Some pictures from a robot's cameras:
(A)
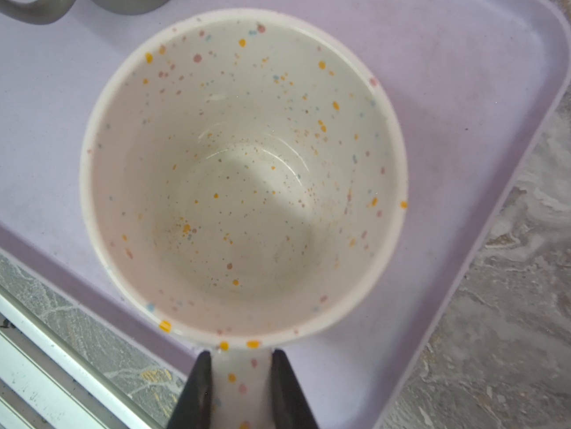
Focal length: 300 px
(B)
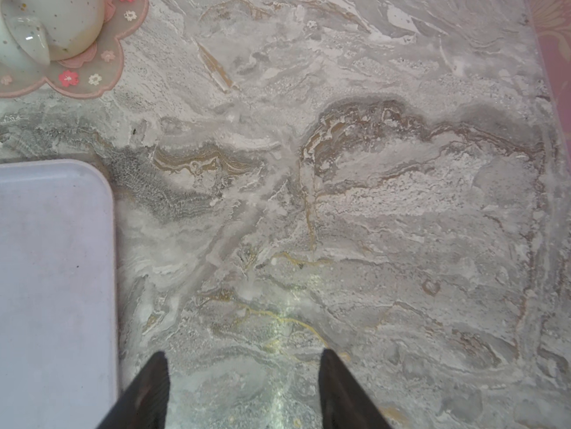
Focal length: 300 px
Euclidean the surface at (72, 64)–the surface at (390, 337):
32.4 cm
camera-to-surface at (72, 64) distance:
21.8 cm
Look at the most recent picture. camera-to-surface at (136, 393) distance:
7.2 cm
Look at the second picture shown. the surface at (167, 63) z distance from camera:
23.9 cm
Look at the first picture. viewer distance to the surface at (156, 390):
17.8 cm
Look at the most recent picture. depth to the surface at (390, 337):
24.2 cm
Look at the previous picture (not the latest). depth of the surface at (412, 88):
18.6 cm
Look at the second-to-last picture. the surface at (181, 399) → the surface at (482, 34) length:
23.0 cm
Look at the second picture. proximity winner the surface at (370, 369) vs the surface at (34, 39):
the surface at (34, 39)
